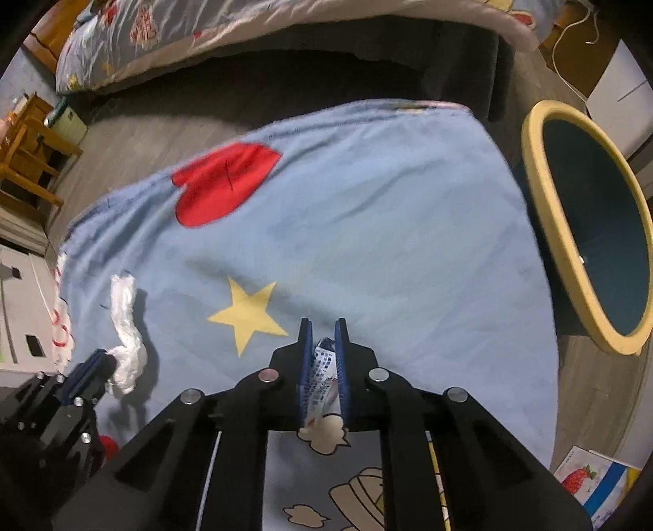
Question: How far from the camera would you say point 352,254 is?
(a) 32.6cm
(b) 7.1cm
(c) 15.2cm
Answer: c

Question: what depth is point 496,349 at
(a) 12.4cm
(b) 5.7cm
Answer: a

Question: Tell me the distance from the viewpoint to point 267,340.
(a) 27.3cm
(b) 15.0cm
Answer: b

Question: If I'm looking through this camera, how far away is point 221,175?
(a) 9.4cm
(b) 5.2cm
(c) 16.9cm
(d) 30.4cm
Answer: c

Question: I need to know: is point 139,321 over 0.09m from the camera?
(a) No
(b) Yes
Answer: b

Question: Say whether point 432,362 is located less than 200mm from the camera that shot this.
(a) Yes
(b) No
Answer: a

